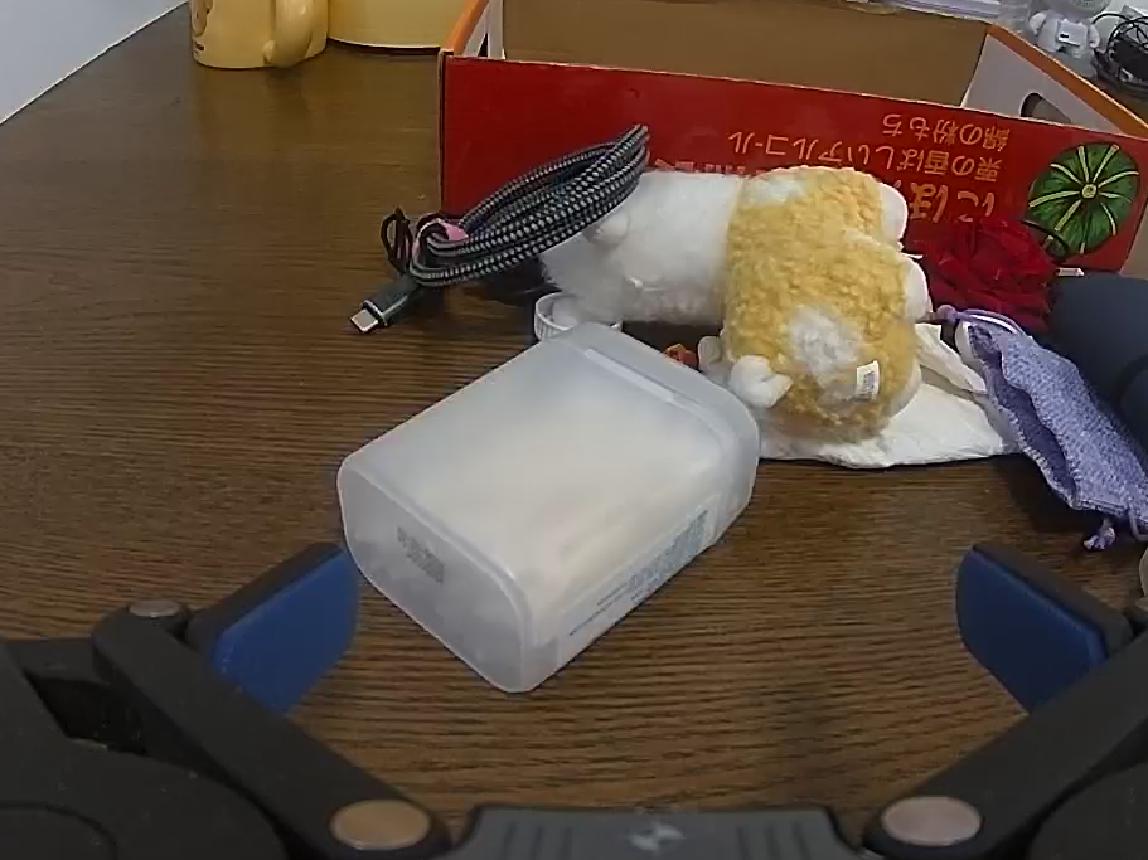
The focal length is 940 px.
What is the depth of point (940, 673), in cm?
21.0
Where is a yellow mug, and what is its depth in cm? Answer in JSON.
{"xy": [260, 1], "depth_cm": 53.0}
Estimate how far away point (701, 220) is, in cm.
29.4
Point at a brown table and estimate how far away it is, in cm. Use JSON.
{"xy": [37, 360], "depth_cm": 27.2}
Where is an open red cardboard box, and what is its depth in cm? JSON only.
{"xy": [793, 134], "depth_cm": 37.6}
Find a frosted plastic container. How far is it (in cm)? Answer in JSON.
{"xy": [547, 499], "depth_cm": 19.5}
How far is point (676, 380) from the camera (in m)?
0.233
